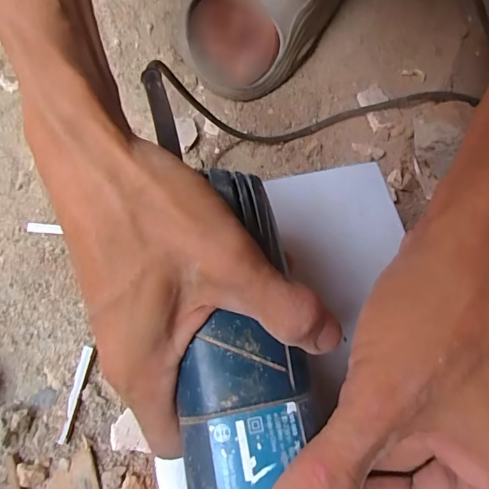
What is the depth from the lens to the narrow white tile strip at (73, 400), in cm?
31.5
